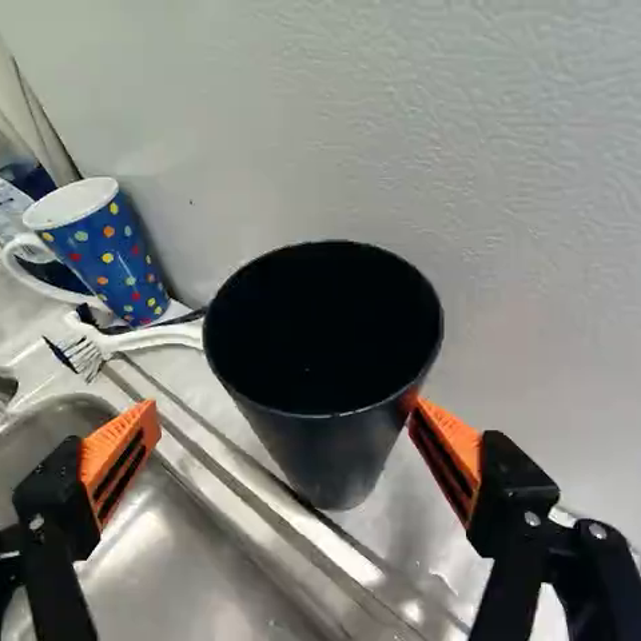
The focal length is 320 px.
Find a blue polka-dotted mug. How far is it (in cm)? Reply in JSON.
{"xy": [118, 261], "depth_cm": 31.0}
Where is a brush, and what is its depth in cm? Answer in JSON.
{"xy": [131, 341], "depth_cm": 33.2}
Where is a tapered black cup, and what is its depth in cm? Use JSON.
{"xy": [323, 367], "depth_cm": 18.8}
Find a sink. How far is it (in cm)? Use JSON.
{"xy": [142, 554], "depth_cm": 39.9}
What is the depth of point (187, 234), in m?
0.29
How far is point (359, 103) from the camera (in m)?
0.12
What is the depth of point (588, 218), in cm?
10.1
